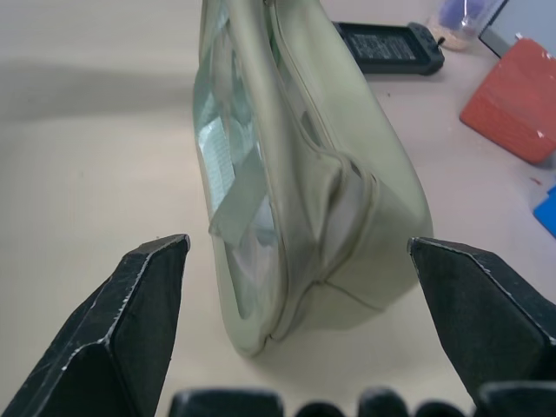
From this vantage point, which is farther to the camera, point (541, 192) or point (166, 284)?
point (541, 192)

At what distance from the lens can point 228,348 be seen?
0.240 m

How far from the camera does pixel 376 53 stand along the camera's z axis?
470 millimetres

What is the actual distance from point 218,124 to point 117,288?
0.713 feet

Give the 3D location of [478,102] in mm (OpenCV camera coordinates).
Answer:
(265, -142, 445)

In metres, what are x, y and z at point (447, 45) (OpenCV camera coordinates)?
(0.293, -0.280, 0.578)

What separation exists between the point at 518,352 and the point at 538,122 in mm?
489

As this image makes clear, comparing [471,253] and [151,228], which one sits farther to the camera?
[151,228]

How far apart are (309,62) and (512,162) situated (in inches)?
14.90

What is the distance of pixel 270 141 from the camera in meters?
0.130

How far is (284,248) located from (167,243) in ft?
0.156

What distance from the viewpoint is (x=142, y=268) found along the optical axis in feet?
0.235

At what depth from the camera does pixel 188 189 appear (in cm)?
31.1

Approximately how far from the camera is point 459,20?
559 mm

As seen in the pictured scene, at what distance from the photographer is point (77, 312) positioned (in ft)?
0.205

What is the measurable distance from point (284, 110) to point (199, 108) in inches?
7.30

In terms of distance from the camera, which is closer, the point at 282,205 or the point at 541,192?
the point at 282,205

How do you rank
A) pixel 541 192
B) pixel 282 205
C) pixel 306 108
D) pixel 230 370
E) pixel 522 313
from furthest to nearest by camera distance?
1. pixel 541 192
2. pixel 230 370
3. pixel 306 108
4. pixel 282 205
5. pixel 522 313

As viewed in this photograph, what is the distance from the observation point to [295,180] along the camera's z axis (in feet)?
0.418

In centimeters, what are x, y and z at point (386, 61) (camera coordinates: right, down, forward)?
(15.2, -20.4, 46.6)

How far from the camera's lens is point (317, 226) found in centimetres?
12.8

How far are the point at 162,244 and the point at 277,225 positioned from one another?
0.047 meters

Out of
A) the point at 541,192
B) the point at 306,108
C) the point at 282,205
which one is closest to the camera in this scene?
the point at 282,205
